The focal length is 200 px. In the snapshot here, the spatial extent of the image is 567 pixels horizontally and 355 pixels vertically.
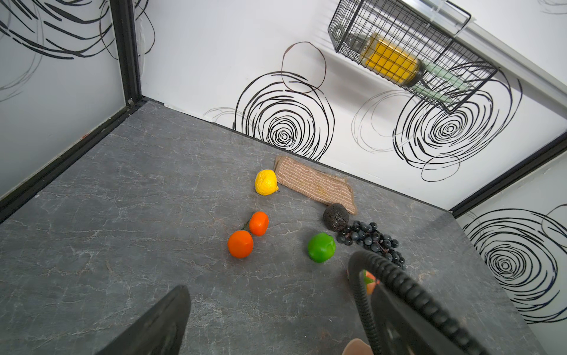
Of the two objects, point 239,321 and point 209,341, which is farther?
point 239,321

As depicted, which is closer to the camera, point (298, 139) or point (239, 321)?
point (239, 321)

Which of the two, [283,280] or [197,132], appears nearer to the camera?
[283,280]

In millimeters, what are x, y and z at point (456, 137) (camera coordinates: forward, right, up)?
(620, 549, 128)

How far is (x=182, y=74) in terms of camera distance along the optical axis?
1.772ft

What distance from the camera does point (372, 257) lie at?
91 mm

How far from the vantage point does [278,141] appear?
25.75 inches

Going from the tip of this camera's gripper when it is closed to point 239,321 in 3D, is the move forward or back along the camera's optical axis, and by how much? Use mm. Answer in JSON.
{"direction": "forward", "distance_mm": 197}

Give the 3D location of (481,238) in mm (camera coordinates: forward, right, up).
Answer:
(718, 728, -195)

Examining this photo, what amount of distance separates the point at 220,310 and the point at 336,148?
541 millimetres

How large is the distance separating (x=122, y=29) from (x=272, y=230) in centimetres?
53.8

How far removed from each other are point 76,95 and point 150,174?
0.685ft

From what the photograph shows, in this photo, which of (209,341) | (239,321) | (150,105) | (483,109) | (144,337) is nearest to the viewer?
(144,337)

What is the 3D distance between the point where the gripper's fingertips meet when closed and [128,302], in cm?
27.5

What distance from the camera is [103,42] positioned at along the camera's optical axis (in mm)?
424

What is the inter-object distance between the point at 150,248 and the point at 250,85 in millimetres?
442

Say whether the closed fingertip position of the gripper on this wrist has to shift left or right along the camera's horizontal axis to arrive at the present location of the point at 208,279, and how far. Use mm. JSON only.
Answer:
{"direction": "left", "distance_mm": 113}

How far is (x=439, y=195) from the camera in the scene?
76.7 centimetres

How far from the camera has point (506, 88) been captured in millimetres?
524

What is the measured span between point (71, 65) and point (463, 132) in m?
0.98

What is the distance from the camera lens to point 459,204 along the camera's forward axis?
0.79 m

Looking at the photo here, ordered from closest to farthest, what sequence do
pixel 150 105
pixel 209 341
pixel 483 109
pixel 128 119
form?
pixel 209 341
pixel 128 119
pixel 150 105
pixel 483 109

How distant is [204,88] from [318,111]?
0.34 metres

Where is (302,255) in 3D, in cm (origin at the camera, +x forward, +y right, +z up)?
(40.4, 4.3, -14.2)

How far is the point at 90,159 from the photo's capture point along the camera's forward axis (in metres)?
0.36

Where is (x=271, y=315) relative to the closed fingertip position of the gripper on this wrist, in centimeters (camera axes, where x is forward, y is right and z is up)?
(21.8, -1.6, -14.7)

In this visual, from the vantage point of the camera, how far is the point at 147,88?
22.13 inches
